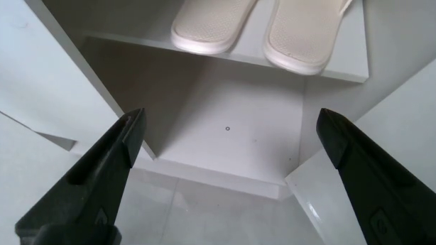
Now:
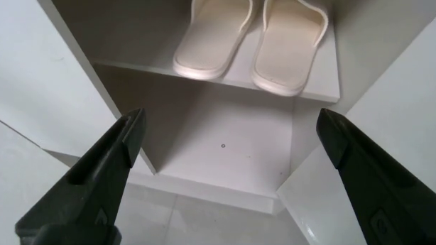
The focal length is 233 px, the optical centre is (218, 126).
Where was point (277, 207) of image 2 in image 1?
[283, 193]
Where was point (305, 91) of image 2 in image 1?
[327, 69]
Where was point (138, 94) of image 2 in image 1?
[134, 71]
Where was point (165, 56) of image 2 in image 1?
[163, 25]
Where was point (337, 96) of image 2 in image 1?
[365, 76]
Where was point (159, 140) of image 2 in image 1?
[158, 121]
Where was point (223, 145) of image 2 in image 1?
[227, 128]
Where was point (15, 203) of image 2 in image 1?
[10, 185]
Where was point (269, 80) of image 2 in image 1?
[286, 55]
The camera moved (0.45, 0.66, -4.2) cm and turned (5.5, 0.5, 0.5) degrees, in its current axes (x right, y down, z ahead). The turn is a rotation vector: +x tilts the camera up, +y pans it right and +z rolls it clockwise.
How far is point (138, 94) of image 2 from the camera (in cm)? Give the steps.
Match in image 1: (134, 71)
Lens distortion: small
With the camera's turn undone = (134, 71) rotated by (-5.5, -0.5, -0.5) degrees = (133, 95)
Shift in x = 133 − 138 = -5 px, too small to triangulate
Estimated depth ≈ 58.0 cm
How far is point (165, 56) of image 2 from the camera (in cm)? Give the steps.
Match in image 1: (163, 25)
Lens distortion: small
With the camera's turn undone = (163, 25) rotated by (-5.5, -0.5, -0.5) degrees = (162, 51)
Shift in y = 51 − 56 = -5 px, too small to triangulate
Estimated depth ≈ 33.6 cm
